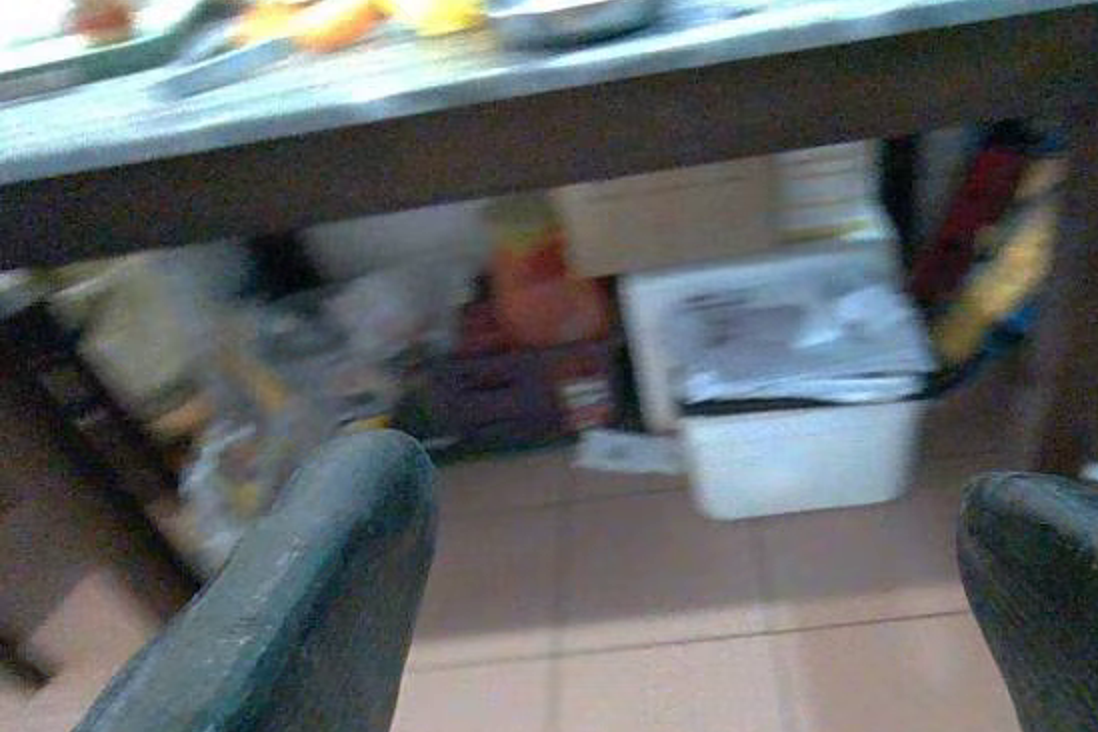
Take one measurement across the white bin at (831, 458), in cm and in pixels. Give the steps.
Physical span ≈ 29.8 cm
Opposite edges: (689, 469), (915, 453)
Apparent span = √((915 - 689)² + (469 - 453)²) = 227 px
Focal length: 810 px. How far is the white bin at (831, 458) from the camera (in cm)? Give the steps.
Distance from the camera = focal length × physical span / apparent span = 810 × 29.8 / 227 = 106.3 cm
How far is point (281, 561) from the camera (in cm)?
6.9
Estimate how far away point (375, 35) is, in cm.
67.9
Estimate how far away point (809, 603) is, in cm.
103.3
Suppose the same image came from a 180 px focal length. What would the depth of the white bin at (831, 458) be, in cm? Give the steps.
Distance from the camera = focal length × physical span / apparent span = 180 × 29.8 / 227 = 23.6 cm
